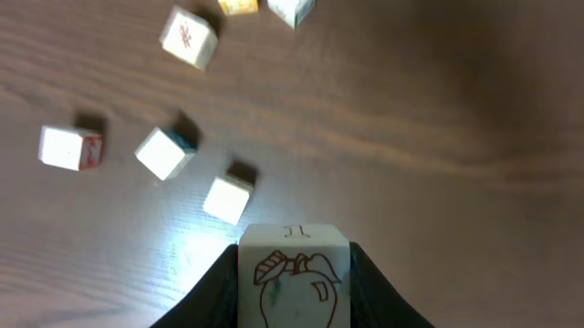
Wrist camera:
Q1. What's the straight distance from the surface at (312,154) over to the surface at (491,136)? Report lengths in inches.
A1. 6.5 in

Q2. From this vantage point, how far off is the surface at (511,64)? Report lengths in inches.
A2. 10.3 in

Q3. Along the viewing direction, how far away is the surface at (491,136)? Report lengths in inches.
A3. 10.5 in

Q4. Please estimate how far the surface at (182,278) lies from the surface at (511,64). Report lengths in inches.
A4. 14.2 in

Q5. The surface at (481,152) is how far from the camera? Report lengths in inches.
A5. 10.6 in

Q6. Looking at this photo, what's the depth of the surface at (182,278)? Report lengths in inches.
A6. 11.1 in

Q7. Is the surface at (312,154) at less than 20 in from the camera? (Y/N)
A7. Y

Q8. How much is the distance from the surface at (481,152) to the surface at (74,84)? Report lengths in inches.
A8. 14.8 in

